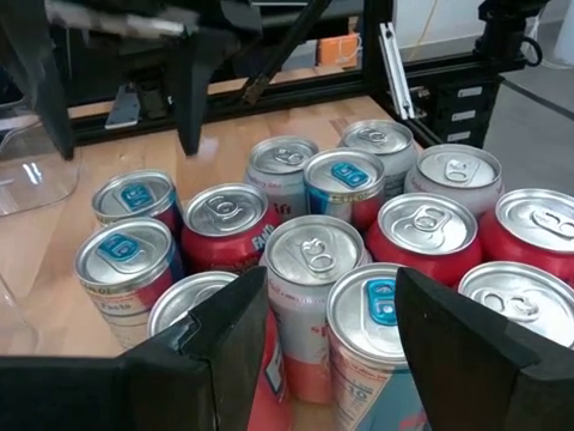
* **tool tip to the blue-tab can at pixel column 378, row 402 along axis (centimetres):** 3
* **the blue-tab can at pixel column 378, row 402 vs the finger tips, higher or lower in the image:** lower
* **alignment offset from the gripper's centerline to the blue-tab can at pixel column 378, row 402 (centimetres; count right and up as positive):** [3, -7]
